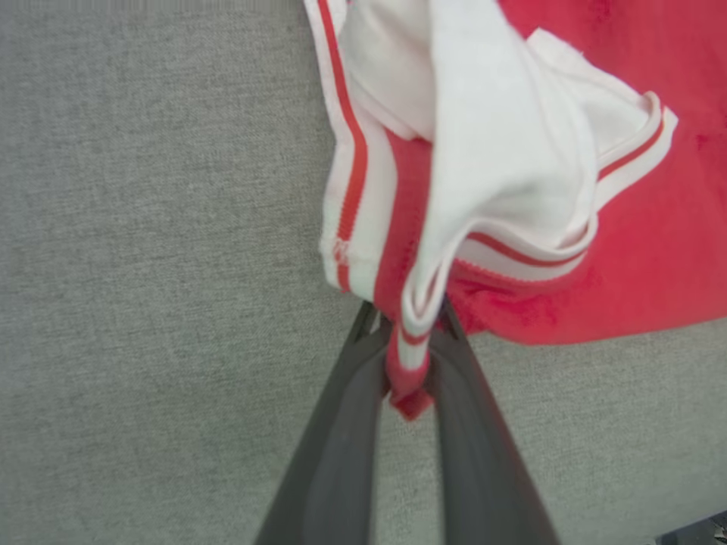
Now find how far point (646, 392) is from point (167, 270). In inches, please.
8 inches

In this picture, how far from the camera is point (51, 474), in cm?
14 centimeters

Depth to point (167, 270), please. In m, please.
0.13 meters

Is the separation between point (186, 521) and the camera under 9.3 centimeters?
no

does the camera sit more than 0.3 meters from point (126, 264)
no

